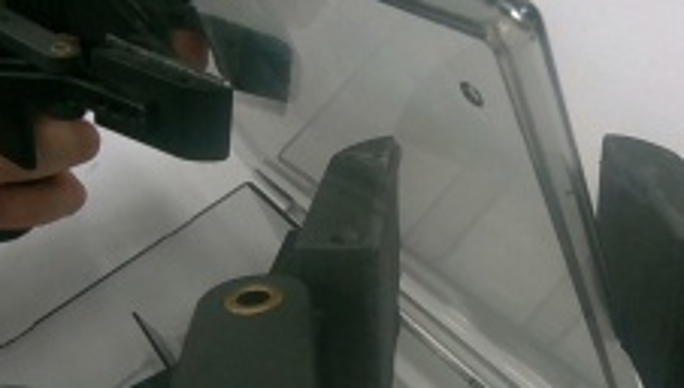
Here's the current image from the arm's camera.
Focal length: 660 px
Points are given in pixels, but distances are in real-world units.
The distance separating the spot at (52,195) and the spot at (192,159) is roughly 10.1 centimetres.
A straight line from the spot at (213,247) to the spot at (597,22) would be 23.5 centimetres long.
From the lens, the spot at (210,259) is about 25.8 centimetres away.
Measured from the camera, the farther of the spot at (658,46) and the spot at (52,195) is the spot at (658,46).
